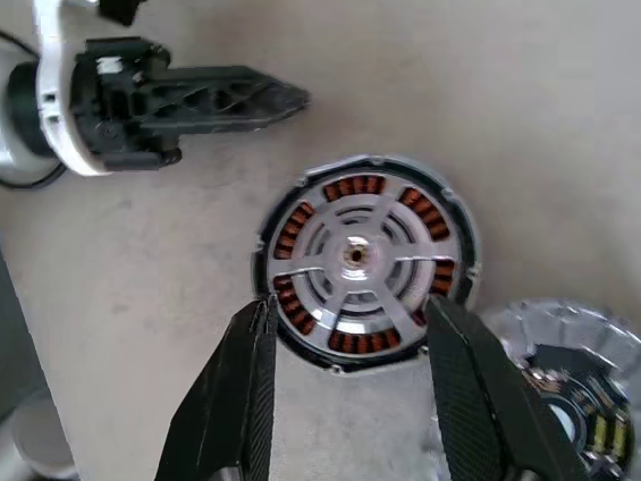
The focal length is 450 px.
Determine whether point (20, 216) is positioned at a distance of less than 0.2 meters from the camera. No.
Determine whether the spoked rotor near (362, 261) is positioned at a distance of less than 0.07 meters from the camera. No.
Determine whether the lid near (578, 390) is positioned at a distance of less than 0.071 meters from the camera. No.
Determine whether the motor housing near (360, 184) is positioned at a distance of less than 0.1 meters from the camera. No.
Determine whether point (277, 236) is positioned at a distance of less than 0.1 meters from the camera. No.
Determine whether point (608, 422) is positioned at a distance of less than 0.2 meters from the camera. Yes.
